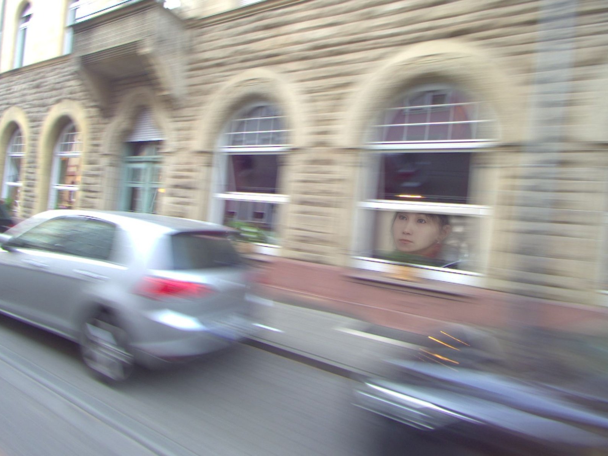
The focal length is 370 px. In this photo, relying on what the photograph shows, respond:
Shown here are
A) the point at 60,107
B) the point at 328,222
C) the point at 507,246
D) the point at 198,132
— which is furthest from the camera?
the point at 60,107

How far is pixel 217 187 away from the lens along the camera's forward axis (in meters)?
8.01

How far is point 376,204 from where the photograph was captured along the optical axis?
20.6ft

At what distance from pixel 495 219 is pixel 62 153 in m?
11.7

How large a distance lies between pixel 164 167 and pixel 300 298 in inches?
175

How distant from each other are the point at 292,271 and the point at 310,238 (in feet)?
2.12

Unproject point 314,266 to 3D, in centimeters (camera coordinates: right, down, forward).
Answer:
(17, 63, 634)

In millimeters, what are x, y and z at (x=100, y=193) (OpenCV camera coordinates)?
(-5190, -848, 9459)

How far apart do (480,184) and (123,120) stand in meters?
8.11

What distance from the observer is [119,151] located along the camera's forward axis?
954 cm

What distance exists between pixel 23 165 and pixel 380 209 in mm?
11470

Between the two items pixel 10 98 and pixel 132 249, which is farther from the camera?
pixel 10 98

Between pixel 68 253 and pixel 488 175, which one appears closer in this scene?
pixel 68 253

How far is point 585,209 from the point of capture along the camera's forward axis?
464 centimetres

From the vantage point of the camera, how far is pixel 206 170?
7.80 m

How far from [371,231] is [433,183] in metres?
10.5

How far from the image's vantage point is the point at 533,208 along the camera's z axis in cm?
474

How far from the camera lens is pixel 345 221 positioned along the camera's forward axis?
618 cm

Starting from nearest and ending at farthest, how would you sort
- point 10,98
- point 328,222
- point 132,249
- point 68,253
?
point 132,249
point 68,253
point 328,222
point 10,98

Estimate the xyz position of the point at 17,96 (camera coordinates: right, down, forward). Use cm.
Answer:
(-927, -410, 1202)

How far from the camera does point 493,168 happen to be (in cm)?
518

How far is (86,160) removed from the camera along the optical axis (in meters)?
9.73

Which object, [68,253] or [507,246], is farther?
[507,246]
